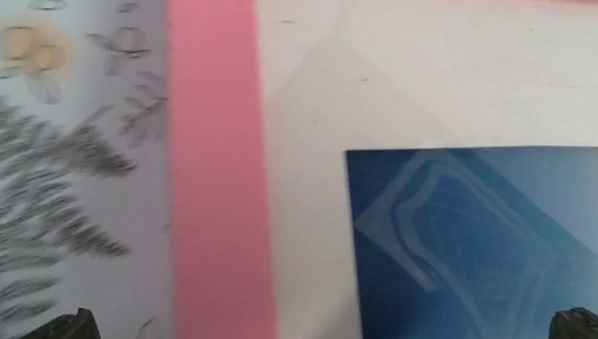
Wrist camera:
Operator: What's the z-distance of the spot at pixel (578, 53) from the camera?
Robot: 16.0 centimetres.
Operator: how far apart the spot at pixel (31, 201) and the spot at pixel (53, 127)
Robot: 1.8 centimetres.
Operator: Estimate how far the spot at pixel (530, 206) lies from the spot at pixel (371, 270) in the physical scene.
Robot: 5.5 centimetres.
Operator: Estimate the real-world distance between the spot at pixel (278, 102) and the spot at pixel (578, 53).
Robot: 10.3 centimetres.
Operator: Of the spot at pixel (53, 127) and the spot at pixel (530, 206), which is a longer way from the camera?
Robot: The spot at pixel (530, 206).
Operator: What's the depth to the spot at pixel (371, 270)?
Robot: 13.1 centimetres.
